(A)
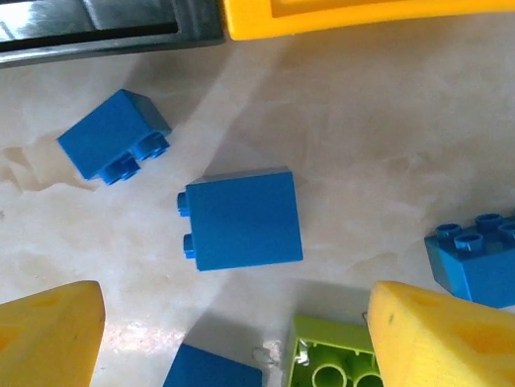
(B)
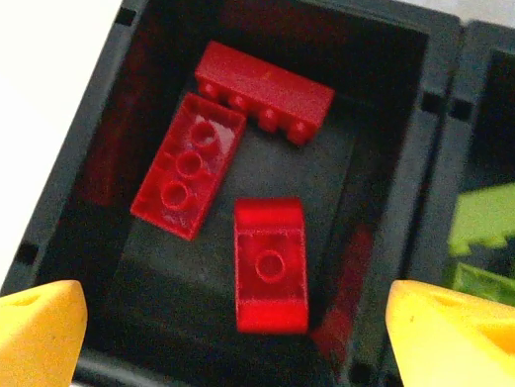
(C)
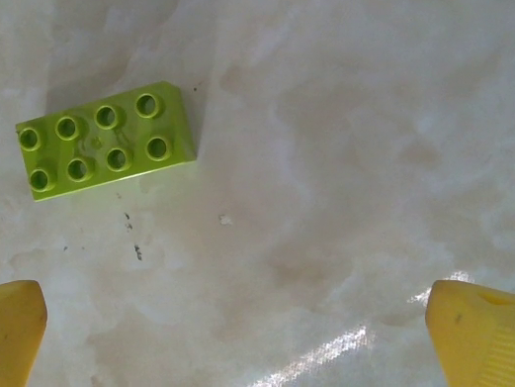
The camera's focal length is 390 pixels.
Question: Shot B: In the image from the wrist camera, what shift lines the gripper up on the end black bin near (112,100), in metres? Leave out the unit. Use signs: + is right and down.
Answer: (-0.045, -0.029)

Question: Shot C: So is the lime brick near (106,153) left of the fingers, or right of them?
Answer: left

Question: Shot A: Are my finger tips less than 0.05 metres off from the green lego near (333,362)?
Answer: no

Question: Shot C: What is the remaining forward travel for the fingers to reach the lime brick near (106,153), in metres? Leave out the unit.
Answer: 0.061

